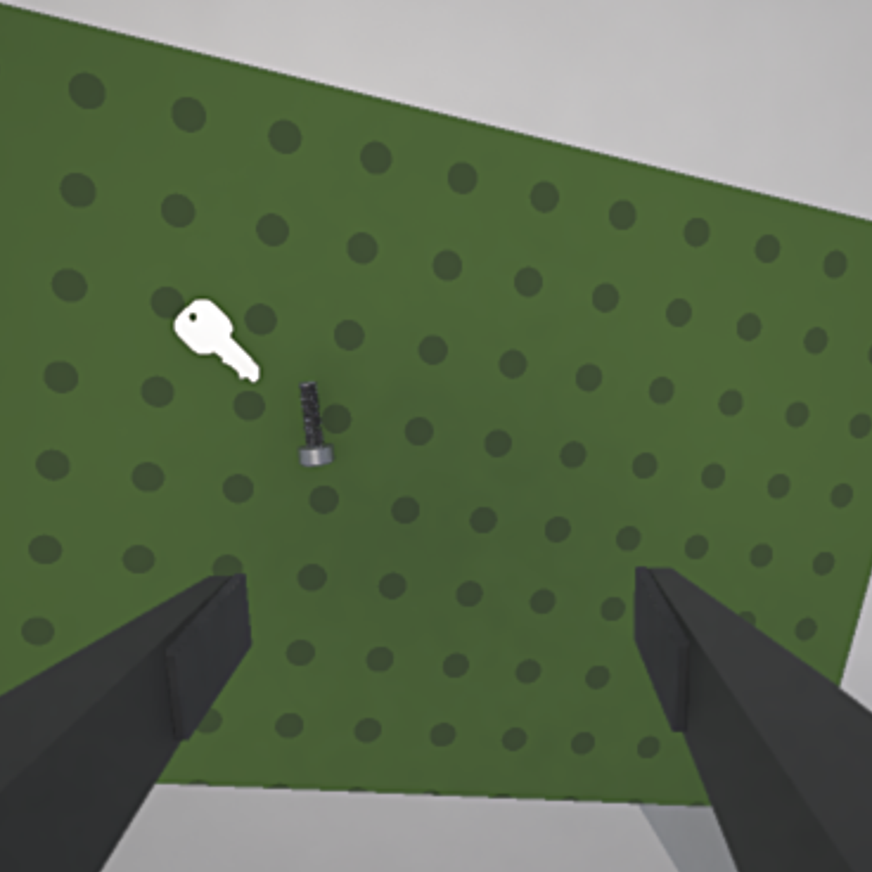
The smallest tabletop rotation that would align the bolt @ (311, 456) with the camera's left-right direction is 85°.
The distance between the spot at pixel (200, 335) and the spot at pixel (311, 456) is 6.6 centimeters.
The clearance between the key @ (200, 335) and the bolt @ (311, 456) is 1.7 centimeters.
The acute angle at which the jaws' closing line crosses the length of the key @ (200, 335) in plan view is 50°.
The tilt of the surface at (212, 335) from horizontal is 1°.
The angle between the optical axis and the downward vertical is 13°.
